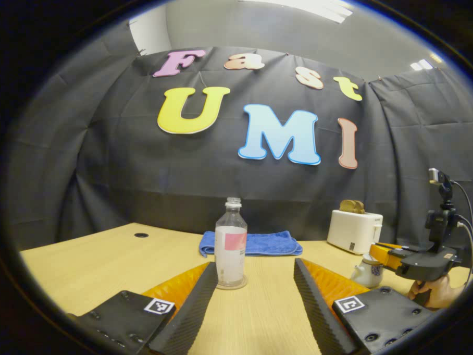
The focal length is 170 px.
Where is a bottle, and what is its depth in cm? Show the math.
Pixel: (231, 224)
Opposite edges: (214, 241), (245, 243)
Size in pixels = sqrt((245 - 214)**2 + (243 - 241)**2) = 31 px
Real size ~ 6.1 cm
Depth = focal length * real size / size in pixels = 170 * 6.1 / 31 = 33.5 cm
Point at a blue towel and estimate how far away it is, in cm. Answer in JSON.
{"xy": [273, 244], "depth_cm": 57.9}
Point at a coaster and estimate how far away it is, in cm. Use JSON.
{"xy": [222, 287], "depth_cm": 29.5}
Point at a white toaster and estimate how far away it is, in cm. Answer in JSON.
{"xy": [353, 233], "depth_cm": 52.1}
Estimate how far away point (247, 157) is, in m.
0.696
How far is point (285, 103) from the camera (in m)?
0.736
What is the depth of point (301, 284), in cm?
10.8
